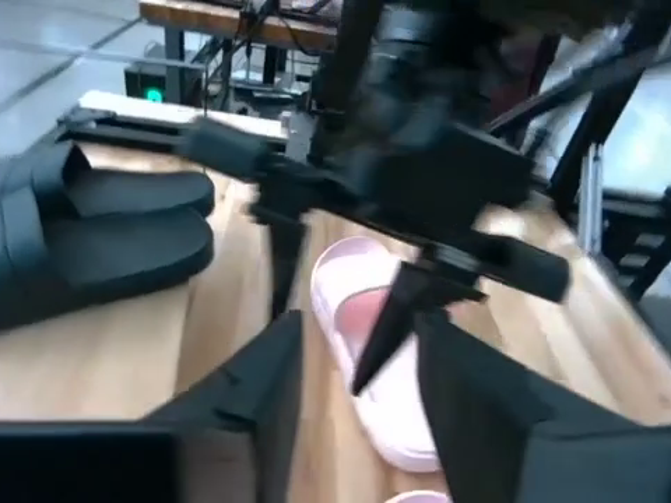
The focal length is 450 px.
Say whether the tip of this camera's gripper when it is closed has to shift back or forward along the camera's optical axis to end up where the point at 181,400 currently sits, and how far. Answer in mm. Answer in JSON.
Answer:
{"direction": "back", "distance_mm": 45}

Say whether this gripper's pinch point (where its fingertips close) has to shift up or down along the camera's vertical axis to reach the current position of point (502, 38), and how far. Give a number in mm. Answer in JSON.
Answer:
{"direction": "up", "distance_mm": 119}

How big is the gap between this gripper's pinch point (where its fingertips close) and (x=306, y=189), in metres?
0.128

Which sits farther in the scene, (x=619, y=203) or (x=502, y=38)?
(x=619, y=203)

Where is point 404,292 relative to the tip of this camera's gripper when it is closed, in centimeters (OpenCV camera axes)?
(2.6, 0.0, 11.6)

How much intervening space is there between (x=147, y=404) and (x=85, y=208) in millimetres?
192

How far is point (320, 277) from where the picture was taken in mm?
438

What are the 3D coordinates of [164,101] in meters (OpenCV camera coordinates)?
(-0.726, -0.636, 1.902)

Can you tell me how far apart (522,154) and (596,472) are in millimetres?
171

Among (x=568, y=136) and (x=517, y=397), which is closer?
(x=517, y=397)

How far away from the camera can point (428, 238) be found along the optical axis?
0.704ft

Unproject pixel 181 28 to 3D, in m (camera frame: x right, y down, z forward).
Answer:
(-0.524, -0.756, 1.522)

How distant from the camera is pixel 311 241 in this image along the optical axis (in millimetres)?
536

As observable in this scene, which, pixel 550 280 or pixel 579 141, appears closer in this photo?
pixel 550 280

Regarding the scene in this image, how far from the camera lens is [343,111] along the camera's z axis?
61.0 cm

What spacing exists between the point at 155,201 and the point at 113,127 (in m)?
0.313

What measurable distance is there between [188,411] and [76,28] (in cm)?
473.3

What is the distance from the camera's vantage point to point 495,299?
0.511 metres

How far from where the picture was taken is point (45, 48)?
10.881 feet

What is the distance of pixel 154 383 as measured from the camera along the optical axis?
0.299 meters

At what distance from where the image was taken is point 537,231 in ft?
2.151

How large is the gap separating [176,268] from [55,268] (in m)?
0.084

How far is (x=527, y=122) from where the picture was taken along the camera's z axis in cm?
21.4

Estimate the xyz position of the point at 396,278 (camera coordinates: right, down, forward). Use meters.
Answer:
(0.030, 0.014, 0.229)

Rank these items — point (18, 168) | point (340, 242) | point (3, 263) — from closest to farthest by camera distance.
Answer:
point (3, 263) → point (18, 168) → point (340, 242)

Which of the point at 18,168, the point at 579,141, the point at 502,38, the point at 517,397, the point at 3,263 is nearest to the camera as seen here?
the point at 517,397

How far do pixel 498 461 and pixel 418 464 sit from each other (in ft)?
0.945
